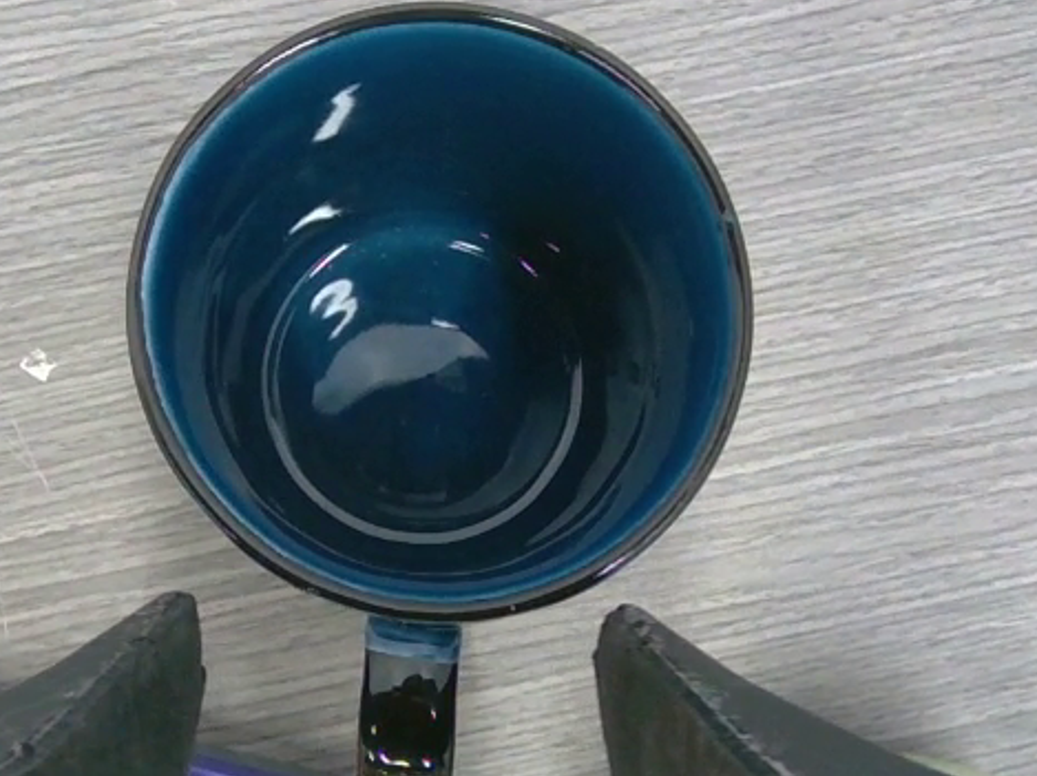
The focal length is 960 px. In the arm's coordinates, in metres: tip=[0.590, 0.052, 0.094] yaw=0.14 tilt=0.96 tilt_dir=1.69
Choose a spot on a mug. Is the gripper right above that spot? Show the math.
Mug: at (443, 286)
Going straight down, the gripper lands at: (395, 625)
Gap right in the image: about 0.011 m
Gap up in the image: about 0.068 m
Image right, in the arm's axes = (cos(yaw), sin(yaw)) = (cos(0.14), sin(0.14)) = (0.990, 0.140)
Image up, in the arm's axes = (-sin(yaw), cos(yaw)) = (-0.140, 0.990)
Move = gap right * image right + gap up * image up = 0.011 * (0.990, 0.140) + 0.068 * (-0.140, 0.990) = (0.001, 0.069) m
Target = tip + move = (0.590, 0.052) + (0.001, 0.069) = (0.591, 0.121) m
Distance to move = sqrt(0.001^2 + 0.069^2) = 0.069 m
Lined up (within 0.02 m)? 0.069 >= 0.02, so no
